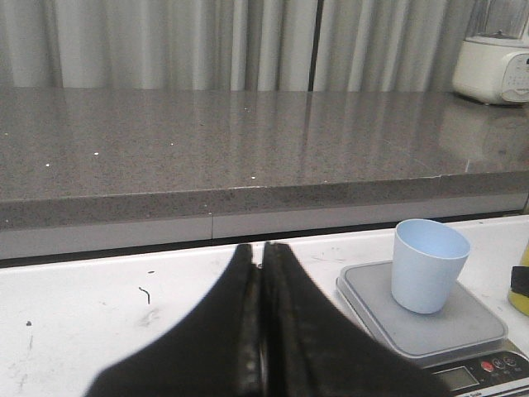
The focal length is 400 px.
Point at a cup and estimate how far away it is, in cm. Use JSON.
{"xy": [438, 244], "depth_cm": 45.2}
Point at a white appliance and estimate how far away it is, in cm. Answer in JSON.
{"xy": [491, 74], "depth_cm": 112.7}
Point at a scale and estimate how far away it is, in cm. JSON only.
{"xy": [459, 342], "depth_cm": 41.6}
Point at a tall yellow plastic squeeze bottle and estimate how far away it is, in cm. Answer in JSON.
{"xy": [515, 299], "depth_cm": 52.0}
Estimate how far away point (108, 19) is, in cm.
105.2
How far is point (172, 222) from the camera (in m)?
0.58
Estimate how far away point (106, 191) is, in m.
0.54
